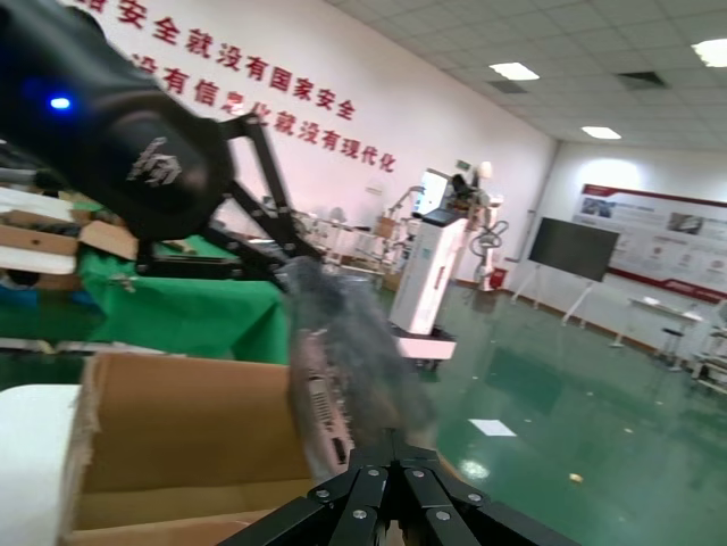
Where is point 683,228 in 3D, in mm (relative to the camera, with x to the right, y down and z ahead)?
(4713, -710, 6540)

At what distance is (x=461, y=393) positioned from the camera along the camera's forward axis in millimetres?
3144

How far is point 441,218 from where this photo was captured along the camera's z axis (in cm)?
329.7

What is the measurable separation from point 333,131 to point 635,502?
5.905 metres

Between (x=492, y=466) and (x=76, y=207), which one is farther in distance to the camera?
(x=492, y=466)

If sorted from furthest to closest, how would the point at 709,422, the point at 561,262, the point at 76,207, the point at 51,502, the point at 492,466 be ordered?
the point at 561,262
the point at 709,422
the point at 492,466
the point at 76,207
the point at 51,502

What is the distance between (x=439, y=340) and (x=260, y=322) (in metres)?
2.152

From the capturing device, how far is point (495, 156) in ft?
27.148

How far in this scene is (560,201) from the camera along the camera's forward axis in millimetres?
8102

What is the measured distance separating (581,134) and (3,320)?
335.65 inches

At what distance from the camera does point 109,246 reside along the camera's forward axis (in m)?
1.323

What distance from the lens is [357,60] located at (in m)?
6.694

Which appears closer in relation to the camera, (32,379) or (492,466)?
(32,379)

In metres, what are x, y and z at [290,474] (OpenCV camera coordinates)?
(-0.101, 0.266, 0.593)

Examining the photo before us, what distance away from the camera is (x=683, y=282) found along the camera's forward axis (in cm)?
636.4

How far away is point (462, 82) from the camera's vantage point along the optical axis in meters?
7.595

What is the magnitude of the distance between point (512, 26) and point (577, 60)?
1007mm

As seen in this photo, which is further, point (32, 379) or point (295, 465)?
point (32, 379)

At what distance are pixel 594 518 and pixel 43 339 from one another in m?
2.787

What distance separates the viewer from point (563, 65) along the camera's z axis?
5927 millimetres

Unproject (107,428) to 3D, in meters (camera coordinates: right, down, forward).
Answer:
(-0.273, 0.161, 0.466)

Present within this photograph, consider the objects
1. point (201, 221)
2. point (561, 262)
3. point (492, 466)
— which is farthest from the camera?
point (561, 262)

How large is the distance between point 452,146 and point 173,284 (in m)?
7.214
